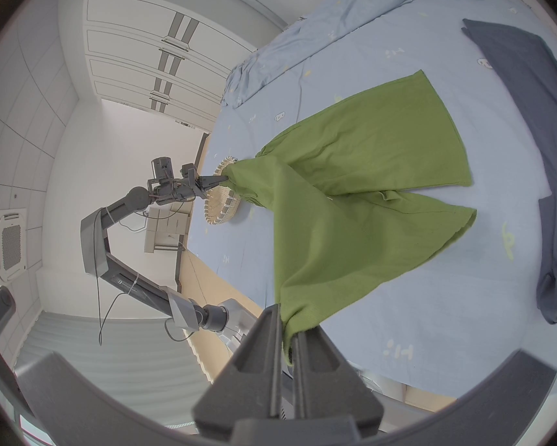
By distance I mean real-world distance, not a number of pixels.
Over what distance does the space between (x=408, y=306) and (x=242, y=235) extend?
0.55m

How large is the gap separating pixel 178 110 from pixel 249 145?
1744 millimetres

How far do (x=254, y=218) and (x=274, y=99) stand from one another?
1.678 ft

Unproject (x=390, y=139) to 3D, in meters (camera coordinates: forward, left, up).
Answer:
(0.255, -0.208, 0.156)

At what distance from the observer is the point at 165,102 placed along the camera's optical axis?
1.45 meters

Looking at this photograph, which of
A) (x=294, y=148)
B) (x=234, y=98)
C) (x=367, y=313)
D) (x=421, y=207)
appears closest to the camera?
(x=421, y=207)

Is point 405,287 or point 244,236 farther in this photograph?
point 244,236

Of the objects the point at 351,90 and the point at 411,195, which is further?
the point at 351,90

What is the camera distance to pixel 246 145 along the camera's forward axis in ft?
2.41

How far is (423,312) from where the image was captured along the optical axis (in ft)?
0.59

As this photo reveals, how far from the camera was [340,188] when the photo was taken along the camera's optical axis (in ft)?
1.04

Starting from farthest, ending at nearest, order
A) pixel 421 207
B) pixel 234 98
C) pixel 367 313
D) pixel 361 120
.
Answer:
pixel 234 98, pixel 361 120, pixel 367 313, pixel 421 207

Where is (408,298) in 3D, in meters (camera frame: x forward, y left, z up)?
(0.204, -0.201, -0.117)

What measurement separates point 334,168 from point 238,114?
905mm

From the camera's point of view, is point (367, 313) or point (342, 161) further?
point (342, 161)

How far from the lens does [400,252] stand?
0.707 ft

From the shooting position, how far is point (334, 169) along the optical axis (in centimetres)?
34.0

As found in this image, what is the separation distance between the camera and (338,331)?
0.919 feet

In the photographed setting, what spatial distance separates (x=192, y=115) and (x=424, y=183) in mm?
2383

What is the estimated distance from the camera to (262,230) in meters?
0.53

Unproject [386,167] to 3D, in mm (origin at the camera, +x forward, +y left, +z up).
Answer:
(257, -192, 98)

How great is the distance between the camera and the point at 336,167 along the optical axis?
33.8cm

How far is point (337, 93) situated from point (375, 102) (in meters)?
0.13
